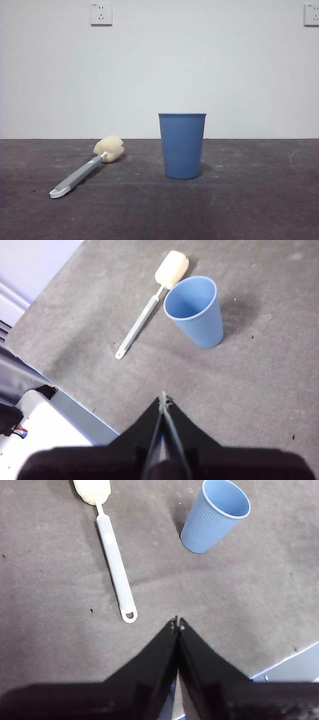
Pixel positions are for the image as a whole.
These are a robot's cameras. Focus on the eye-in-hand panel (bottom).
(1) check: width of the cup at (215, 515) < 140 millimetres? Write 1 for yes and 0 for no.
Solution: 1
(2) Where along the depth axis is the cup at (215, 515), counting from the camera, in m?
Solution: 0.40 metres from the camera.
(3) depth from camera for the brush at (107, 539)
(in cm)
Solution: I'd say 40 centimetres.
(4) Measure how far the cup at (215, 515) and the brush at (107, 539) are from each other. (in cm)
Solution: My estimate is 16 centimetres.
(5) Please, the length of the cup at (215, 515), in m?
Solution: I'd say 0.12 metres.
